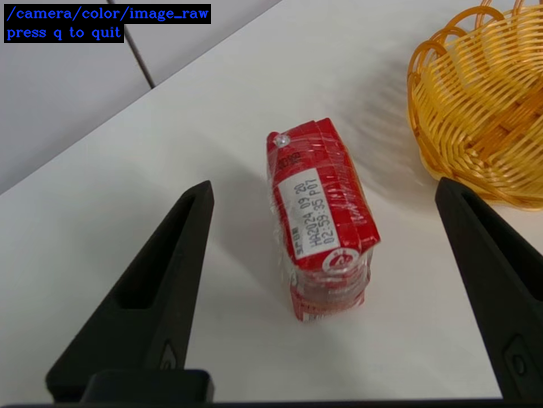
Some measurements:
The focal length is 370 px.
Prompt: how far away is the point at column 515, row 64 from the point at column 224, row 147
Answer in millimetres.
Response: 195 mm

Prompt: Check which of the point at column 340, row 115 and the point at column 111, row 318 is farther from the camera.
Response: the point at column 340, row 115

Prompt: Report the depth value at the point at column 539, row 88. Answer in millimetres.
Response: 211 mm

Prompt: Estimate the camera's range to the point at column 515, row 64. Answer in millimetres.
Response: 219 mm

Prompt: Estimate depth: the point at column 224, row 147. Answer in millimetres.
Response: 247 mm

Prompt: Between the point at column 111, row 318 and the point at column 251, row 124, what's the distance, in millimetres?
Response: 198 mm

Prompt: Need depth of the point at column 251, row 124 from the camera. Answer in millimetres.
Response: 254 mm

